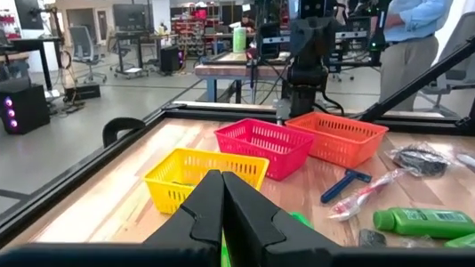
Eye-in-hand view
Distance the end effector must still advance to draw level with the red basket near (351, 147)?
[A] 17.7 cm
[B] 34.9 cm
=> B
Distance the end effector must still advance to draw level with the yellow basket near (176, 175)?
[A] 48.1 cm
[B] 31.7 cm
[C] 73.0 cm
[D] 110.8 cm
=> B
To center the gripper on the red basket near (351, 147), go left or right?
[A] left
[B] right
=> B
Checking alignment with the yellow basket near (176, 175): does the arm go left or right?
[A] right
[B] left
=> B
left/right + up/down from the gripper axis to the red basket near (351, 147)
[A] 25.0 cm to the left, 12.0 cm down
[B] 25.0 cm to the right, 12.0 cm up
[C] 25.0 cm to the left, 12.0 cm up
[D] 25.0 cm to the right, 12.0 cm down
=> D
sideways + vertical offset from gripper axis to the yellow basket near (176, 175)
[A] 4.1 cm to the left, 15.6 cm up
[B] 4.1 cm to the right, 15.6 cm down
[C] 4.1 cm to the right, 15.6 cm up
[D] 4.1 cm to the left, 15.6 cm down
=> D
